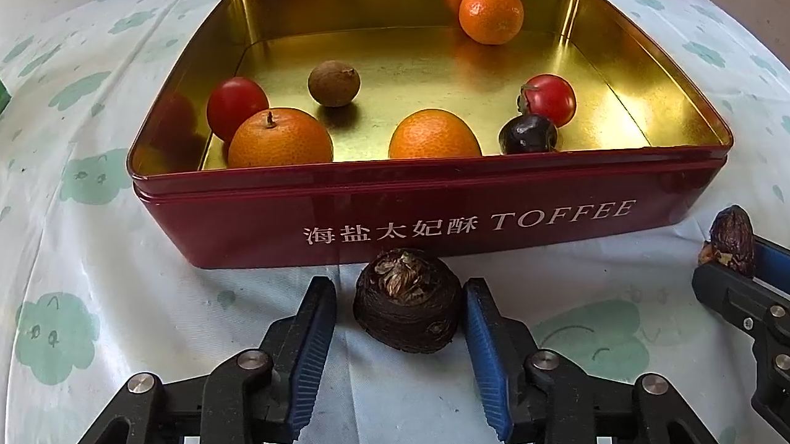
A grasp on the brown longan requires a jaw opening of about 2.6 centimetres.
The camera is separated from the red TOFFEE tin by 12.1 centimetres.
The distance separating the brown longan at (334, 83) and the dark fruit at (528, 134) is roughly 9.4 centimetres.
The dark fruit is at a depth of 15.2 centimetres.
